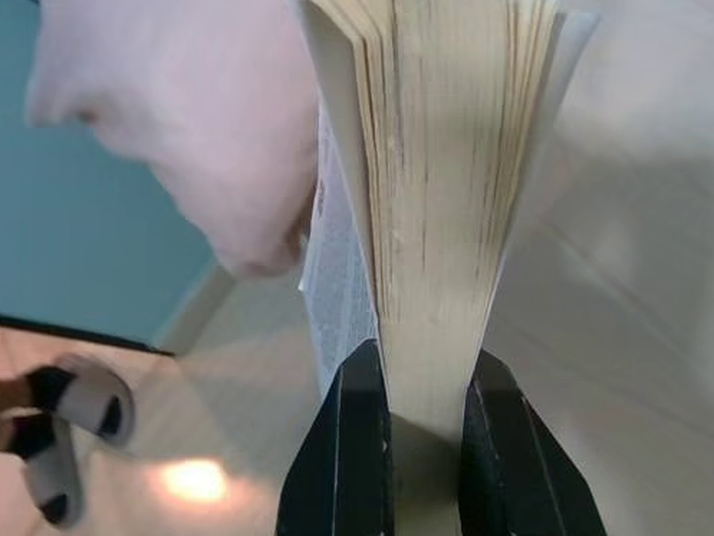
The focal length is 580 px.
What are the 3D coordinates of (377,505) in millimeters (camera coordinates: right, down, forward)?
(2, 27, 65)

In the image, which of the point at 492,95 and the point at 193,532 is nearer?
the point at 492,95

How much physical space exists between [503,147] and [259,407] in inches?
37.50

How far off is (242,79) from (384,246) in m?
0.306

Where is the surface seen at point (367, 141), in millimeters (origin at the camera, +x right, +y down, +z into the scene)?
(1, -15, 71)

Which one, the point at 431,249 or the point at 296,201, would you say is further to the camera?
the point at 296,201

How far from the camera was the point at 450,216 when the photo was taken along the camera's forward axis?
0.238 ft

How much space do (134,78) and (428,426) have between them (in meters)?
0.353

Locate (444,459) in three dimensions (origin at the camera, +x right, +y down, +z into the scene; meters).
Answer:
(0.012, 0.027, 0.082)

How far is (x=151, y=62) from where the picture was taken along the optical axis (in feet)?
1.174

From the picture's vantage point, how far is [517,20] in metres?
0.068

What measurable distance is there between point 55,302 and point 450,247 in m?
0.968

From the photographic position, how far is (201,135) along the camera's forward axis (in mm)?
358

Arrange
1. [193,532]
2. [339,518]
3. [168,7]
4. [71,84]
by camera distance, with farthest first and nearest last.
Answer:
[193,532] > [71,84] > [168,7] > [339,518]

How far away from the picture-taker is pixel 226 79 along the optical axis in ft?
1.146

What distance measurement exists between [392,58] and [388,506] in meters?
0.052

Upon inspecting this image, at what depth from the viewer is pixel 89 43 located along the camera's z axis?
1.324 ft

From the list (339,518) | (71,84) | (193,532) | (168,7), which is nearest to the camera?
(339,518)

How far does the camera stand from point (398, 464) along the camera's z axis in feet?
0.267

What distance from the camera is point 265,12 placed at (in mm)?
341

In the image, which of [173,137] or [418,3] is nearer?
[418,3]

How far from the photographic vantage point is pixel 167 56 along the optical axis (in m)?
0.353

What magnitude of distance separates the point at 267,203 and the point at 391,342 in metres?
0.330
